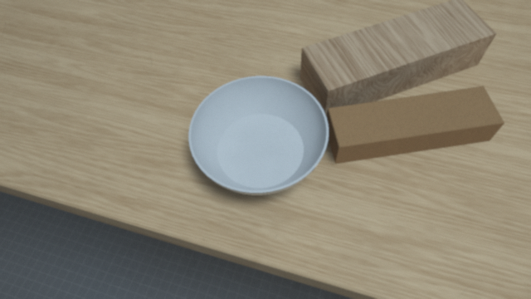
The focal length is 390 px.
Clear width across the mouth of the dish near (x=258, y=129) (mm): 129 millimeters
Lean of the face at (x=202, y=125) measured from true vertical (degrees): 26 degrees
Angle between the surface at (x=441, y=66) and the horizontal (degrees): 90 degrees
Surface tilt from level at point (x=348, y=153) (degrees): 90 degrees
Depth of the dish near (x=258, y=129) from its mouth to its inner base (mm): 37 millimeters
